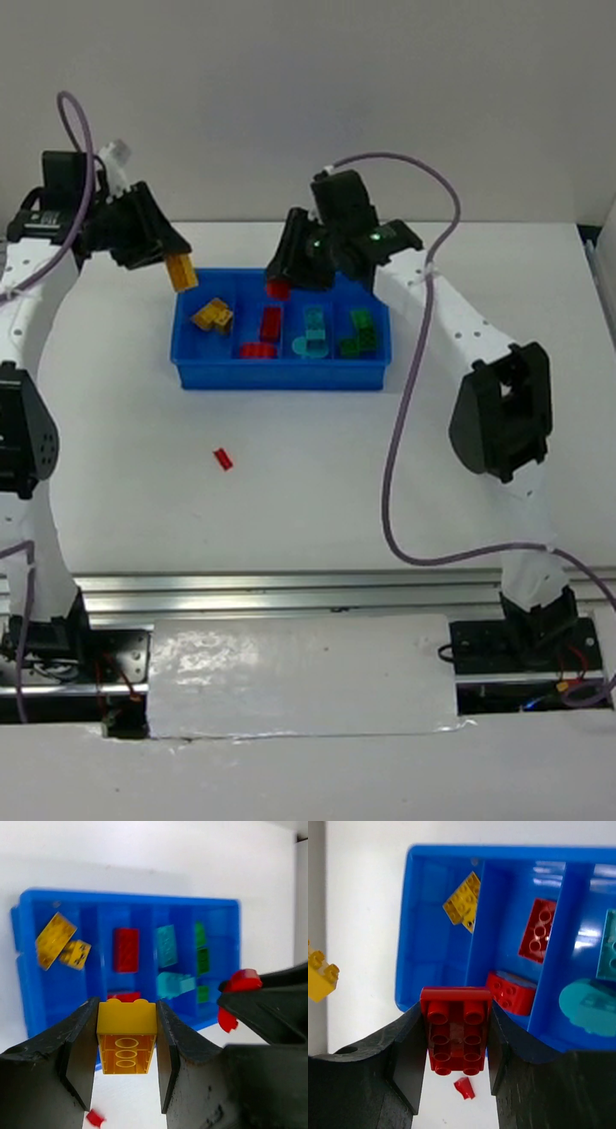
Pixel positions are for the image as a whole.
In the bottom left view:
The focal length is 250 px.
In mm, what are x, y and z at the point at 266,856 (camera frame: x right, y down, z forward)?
(276, -291, 635)

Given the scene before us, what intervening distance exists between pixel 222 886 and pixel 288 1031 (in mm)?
389

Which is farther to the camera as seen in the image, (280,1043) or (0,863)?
(0,863)

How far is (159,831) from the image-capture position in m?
0.420

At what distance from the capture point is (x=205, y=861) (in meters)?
0.497

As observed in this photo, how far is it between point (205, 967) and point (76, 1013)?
1.271ft

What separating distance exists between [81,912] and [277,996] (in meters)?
0.247

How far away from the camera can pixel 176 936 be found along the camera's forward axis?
42.8 cm

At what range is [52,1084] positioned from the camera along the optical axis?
0.204ft

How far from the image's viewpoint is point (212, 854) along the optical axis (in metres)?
0.509

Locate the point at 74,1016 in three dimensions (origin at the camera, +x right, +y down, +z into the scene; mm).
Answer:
(-35, 18, 110)

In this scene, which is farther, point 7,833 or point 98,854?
point 98,854

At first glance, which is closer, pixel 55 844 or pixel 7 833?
pixel 7 833

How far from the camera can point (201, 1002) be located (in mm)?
485

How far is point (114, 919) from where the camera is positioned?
14.45 inches

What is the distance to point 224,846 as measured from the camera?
1.744 ft

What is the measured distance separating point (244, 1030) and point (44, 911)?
53.4cm
